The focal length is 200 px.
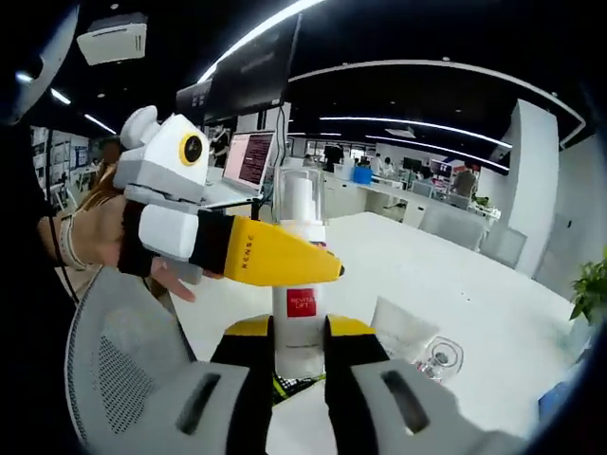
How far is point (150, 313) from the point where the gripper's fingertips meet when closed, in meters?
0.271

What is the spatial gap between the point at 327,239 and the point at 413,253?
35.0cm

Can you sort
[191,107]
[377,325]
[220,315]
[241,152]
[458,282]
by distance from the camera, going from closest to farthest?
1. [377,325]
2. [220,315]
3. [458,282]
4. [241,152]
5. [191,107]

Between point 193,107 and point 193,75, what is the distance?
252.1 cm

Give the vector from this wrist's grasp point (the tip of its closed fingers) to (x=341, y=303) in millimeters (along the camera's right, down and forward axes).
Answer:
(75, 109, 276)

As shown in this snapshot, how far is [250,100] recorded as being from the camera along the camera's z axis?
532 millimetres

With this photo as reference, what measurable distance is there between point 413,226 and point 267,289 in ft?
7.092

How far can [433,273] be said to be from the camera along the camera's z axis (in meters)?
0.549

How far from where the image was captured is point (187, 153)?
0.130 metres

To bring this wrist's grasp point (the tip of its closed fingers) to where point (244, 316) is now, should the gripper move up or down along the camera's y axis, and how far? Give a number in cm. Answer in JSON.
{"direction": "down", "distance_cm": 11.0}

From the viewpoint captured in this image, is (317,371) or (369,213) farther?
(369,213)

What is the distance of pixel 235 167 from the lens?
0.787 meters

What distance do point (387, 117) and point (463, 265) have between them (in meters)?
4.783

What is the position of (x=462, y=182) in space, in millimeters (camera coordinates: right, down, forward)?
(3029, -848, 2801)

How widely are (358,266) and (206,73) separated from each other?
3.651 metres

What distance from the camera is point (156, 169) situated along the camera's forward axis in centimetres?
10.5

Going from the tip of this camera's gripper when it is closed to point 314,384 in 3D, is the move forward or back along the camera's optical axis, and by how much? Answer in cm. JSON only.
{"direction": "forward", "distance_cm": 9.1}

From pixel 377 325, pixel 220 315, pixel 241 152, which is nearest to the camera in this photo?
pixel 377 325

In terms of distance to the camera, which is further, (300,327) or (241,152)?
(241,152)

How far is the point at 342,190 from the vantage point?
9.282ft

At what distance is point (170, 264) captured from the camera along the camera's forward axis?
10.0 cm

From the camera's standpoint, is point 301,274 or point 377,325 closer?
point 301,274

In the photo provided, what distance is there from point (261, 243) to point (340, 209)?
2904 millimetres

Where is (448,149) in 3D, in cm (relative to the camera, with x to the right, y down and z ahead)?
(422.4, -225.6, 430.2)

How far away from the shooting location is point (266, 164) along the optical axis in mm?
645

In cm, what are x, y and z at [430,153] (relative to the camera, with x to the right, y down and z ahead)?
(367.6, -213.0, 458.2)

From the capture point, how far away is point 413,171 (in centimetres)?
449.5
